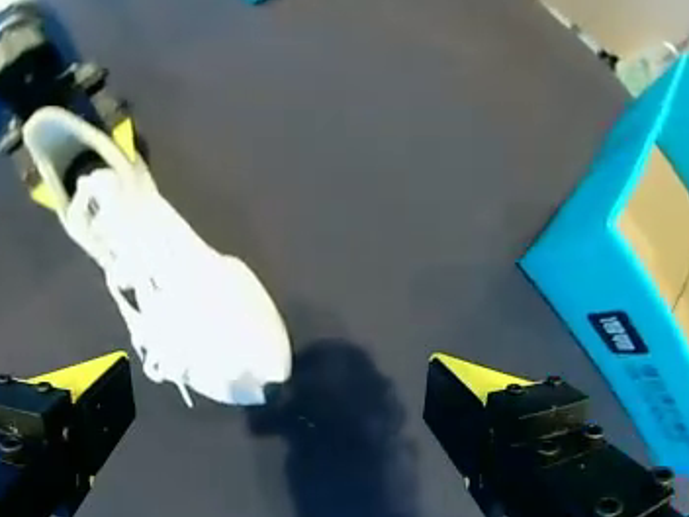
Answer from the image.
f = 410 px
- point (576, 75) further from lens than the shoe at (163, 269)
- Yes
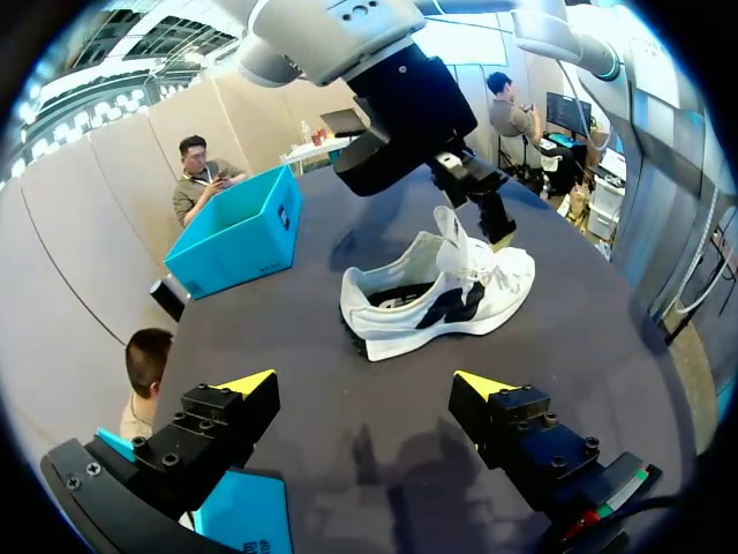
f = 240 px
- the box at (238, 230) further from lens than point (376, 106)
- Yes
